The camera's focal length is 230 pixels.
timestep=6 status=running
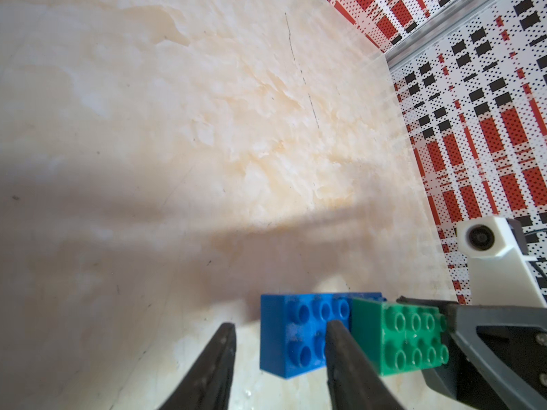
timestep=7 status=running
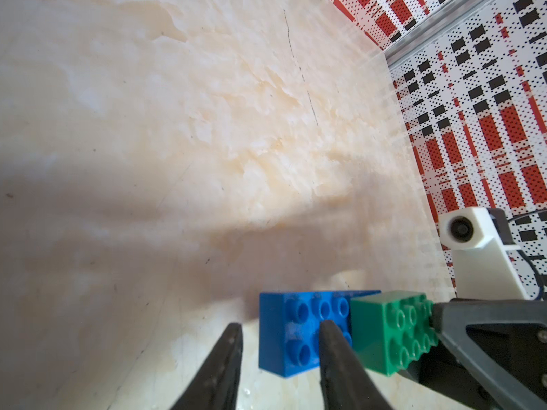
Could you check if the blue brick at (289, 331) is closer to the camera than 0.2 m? yep
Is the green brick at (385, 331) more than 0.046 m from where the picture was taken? yep
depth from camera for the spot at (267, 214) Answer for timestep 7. 0.188 m
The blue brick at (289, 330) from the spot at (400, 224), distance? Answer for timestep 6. 0.320 m
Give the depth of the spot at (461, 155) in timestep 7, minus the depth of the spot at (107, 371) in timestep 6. 0.388 m
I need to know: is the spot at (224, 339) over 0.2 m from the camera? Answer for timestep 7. nope
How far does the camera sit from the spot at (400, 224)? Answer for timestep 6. 0.357 m
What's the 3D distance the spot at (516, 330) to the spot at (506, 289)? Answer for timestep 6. 0.039 m
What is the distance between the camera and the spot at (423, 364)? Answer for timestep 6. 0.127 m
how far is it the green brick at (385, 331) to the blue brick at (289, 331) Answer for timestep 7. 0.050 m
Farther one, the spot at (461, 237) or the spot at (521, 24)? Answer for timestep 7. the spot at (521, 24)
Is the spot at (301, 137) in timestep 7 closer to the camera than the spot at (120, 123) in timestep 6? nope
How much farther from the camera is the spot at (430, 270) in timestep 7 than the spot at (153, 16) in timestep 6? 0.227 m
